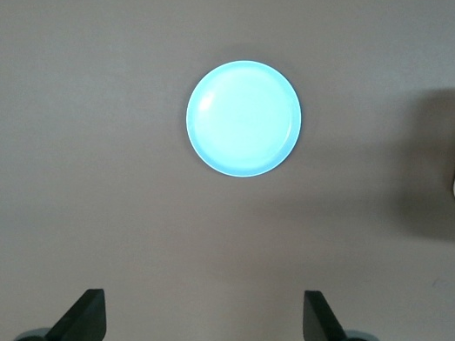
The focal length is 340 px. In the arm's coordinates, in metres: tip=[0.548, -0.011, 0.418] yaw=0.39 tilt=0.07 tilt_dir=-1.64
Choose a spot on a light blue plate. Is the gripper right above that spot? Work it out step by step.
Light blue plate: at (243, 117)
Spot straight below the gripper: (227, 181)
Gap right in the picture ~ 0.028 m
Gap up in the picture ~ 0.108 m
Picture right, in the arm's axes = (cos(yaw), sin(yaw)) = (cos(0.39), sin(0.39)) = (0.925, 0.380)
Picture up, in the arm's axes = (-sin(yaw), cos(yaw)) = (-0.380, 0.925)
Move = gap right * picture right + gap up * picture up = 0.028 * (0.925, 0.380) + 0.108 * (-0.380, 0.925) = (-0.015, 0.111) m
New position = tip + move = (0.548, -0.011) + (-0.015, 0.111) = (0.533, 0.100) m
Length of the move = sqrt((-0.015)**2 + 0.111**2) = 0.112 m
Lined up (within 0.02 m)? 0.112 >= 0.02, so no
